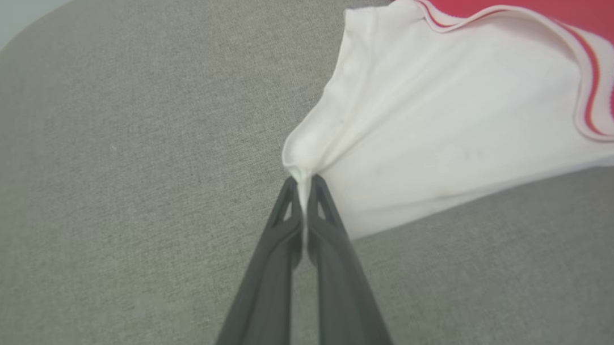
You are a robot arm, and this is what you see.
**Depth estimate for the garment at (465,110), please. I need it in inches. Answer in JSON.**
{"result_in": 6.2}

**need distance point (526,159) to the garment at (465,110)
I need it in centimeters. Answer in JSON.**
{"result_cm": 4.4}

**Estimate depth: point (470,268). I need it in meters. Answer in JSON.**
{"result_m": 0.145}

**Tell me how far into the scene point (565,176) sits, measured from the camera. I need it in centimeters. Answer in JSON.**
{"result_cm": 15.0}

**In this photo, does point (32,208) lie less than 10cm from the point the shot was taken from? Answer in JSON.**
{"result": false}

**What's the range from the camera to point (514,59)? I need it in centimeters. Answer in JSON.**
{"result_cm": 16.5}

